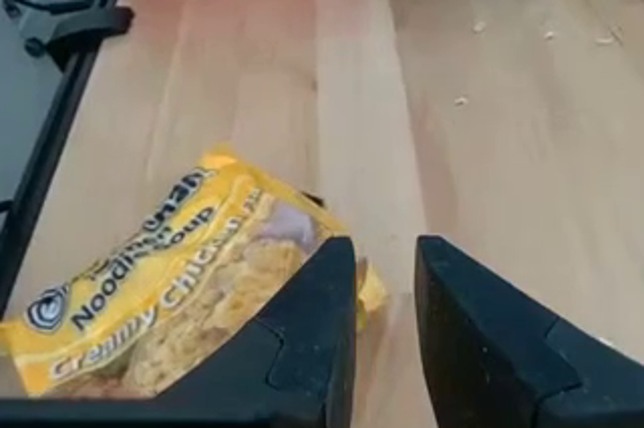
Tapping the yellow packet at column 121, row 328 on its right edge sends it which way, away from the centre or toward the centre of the image? -> away from the centre
Where would you grab the yellow packet at column 121, row 328, its left or right side, to pull it in toward the middle of the image? -> right
